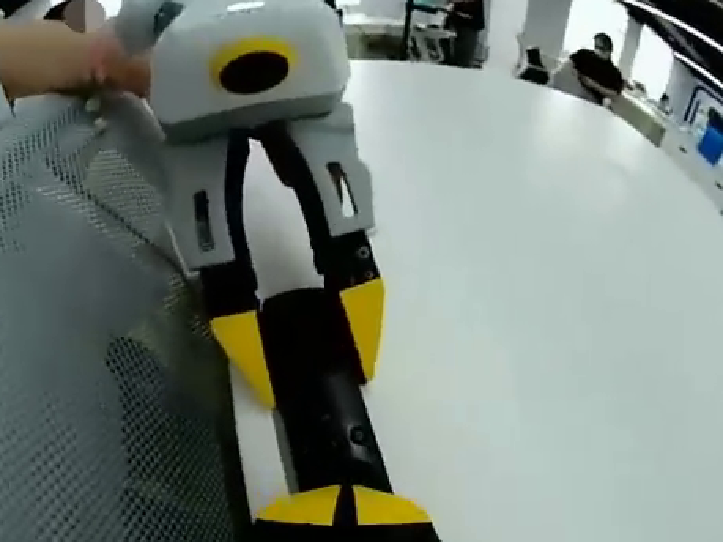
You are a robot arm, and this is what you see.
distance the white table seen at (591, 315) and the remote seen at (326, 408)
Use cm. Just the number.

19.6

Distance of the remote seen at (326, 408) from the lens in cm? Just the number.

14.1

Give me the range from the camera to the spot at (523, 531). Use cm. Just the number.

10.7

